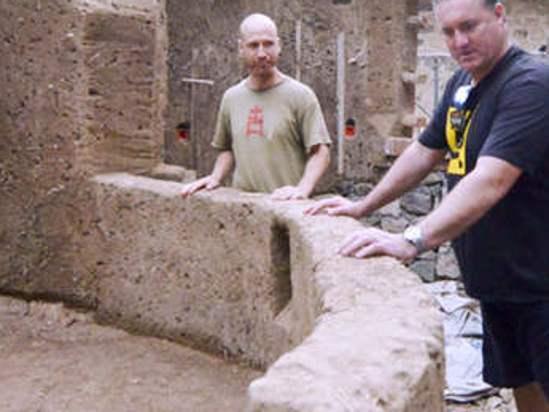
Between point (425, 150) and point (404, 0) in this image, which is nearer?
point (425, 150)

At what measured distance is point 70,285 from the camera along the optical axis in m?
3.86

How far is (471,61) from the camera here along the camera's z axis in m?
2.62

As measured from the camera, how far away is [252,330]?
3194 millimetres

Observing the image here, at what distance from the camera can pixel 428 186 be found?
7.70 m

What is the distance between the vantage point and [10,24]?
12.5 feet

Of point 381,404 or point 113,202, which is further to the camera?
point 113,202

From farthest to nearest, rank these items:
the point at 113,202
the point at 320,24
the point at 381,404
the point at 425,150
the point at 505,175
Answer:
the point at 320,24 > the point at 113,202 > the point at 425,150 > the point at 505,175 > the point at 381,404

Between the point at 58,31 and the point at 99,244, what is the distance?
3.21 ft

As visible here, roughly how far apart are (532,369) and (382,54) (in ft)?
14.7

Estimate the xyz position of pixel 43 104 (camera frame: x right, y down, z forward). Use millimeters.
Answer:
(-1065, -468, 3784)

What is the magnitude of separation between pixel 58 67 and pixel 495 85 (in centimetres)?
203

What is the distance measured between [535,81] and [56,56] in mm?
2189

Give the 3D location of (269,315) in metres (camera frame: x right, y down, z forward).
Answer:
(-0.02, 0.41, 3.08)

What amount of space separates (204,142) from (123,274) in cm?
234

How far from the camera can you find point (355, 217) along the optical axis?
9.47 ft

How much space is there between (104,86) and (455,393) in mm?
2769

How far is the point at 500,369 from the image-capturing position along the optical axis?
9.34 ft

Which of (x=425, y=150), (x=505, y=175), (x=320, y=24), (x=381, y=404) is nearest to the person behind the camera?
(x=381, y=404)

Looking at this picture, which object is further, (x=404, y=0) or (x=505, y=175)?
(x=404, y=0)

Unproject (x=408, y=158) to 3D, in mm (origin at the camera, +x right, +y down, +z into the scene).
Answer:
(461, -165, 2930)

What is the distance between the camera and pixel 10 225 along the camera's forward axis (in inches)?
154

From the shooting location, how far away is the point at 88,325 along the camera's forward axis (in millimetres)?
3852
